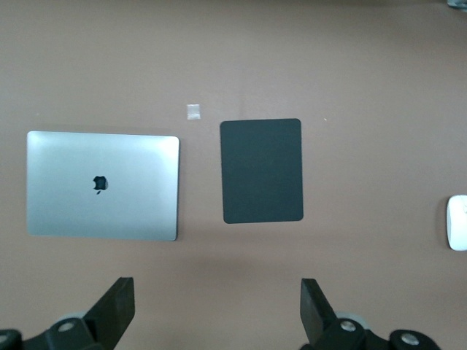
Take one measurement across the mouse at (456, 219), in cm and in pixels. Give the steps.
True size ~ 11.3 cm
Edge pixels: (456, 195), (456, 250)
Apparent size = 250 - 195 = 55 px
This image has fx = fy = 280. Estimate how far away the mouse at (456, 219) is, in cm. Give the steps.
Depth = focal length * true size / apparent size = 280 * 11.3 / 55 = 57.5 cm
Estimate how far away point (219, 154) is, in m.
0.571
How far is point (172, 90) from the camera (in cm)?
56.5
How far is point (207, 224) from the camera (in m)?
0.579
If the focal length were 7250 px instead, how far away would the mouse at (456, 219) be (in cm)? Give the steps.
Depth = focal length * true size / apparent size = 7250 * 11.3 / 55 = 1489.5 cm
